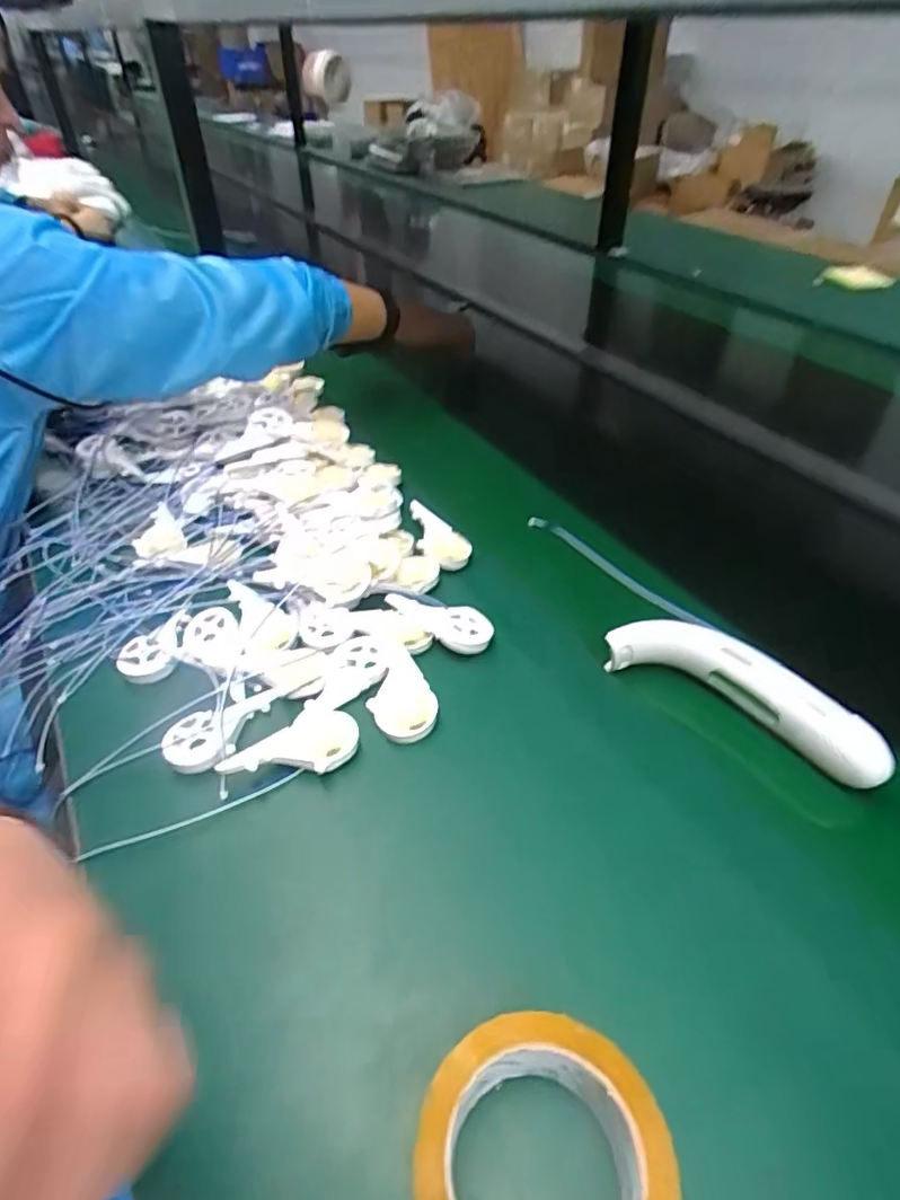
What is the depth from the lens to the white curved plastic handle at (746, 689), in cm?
48.1
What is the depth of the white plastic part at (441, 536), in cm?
63.4
